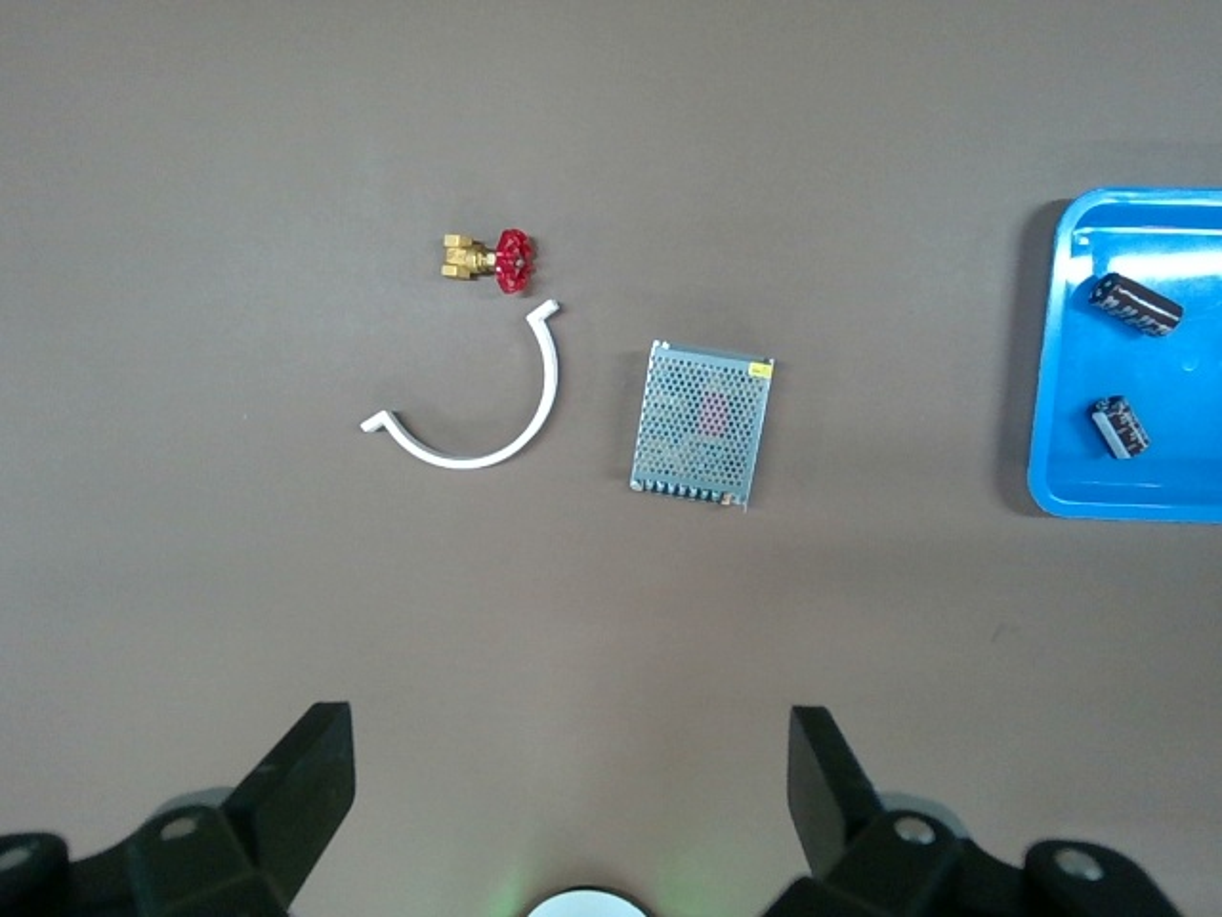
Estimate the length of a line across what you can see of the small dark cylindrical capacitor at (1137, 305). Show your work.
Physical size ≈ 7.2 cm
Opposite edges: (1096, 283), (1175, 326)
Size in pixels = √((1175 - 1096)² + (326 - 283)²) = 90 px
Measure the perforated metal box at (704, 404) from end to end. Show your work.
Physical size ≈ 12.2 cm
Opposite edges: (689, 497), (713, 352)
Size in pixels = √((713 - 689)² + (497 - 352)²) = 147 px
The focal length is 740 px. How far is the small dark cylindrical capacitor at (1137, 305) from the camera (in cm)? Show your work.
Distance = focal length · physical size / size in pixels = 740 · 7.2 / 90 = 59.2 cm
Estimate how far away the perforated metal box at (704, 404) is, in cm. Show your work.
Distance = focal length · physical size / size in pixels = 740 · 12.2 / 147 = 61.4 cm
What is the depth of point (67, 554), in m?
0.691
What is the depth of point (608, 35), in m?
0.599
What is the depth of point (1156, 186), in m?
0.599
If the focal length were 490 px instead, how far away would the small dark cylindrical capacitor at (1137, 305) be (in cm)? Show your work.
Distance = focal length · physical size / size in pixels = 490 · 7.2 / 90 = 39.2 cm
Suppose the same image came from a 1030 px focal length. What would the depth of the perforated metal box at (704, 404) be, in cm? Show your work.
Distance = focal length · physical size / size in pixels = 1030 · 12.2 / 147 = 85.5 cm
